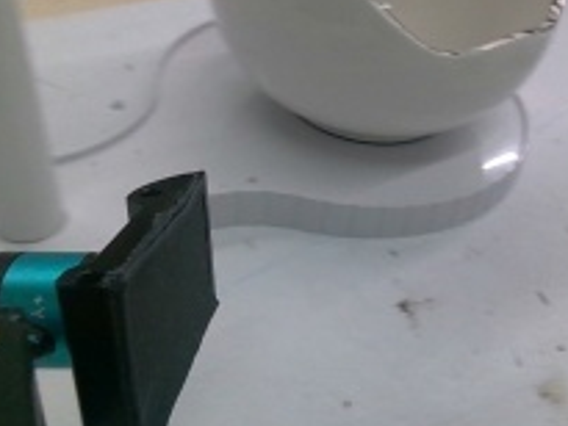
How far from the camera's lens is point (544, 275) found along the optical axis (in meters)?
0.212

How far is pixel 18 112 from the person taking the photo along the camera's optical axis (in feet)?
0.546

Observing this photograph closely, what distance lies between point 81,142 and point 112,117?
0.080ft

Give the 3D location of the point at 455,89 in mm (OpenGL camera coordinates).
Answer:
(58, 42, -198)

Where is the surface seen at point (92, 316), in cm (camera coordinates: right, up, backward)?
(-2.2, -1.2, -7.4)

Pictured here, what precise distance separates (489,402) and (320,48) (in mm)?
122

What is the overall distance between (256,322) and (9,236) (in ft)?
0.257

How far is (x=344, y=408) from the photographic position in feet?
0.551

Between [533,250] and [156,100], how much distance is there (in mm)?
164

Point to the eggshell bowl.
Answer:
[392,6]

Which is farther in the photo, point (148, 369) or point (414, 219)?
point (414, 219)

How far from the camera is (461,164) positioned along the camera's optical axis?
23.9cm

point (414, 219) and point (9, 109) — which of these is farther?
point (414, 219)

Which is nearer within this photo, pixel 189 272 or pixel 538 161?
pixel 189 272

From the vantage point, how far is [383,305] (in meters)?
0.197

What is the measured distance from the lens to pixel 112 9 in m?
0.346

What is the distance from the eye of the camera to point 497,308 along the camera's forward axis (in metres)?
0.199

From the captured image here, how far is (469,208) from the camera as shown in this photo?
228mm
